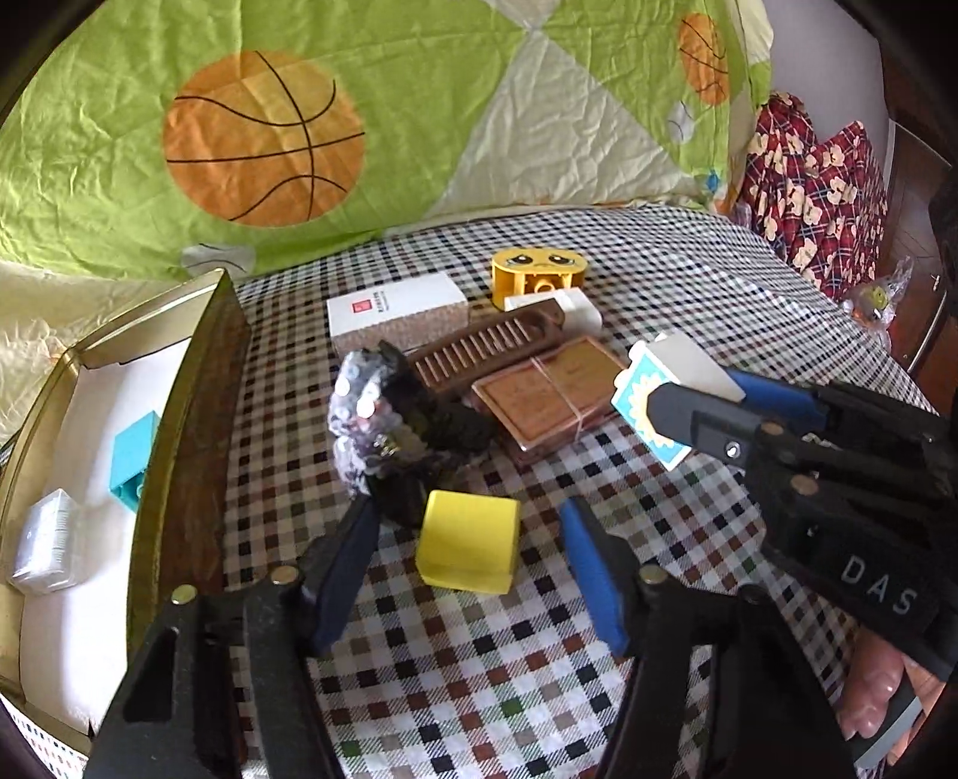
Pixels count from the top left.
How wide is the yellow block at (467, 547) where the fingers would close on it? Give it in cm. Number only. 2.9
Camera-wise, the checked cloth at (434, 682) or the brown comb at (497, 342), which is closer? checked cloth
depth from camera for the yellow block at (467, 547)
Give it in cm. Number only. 10.2
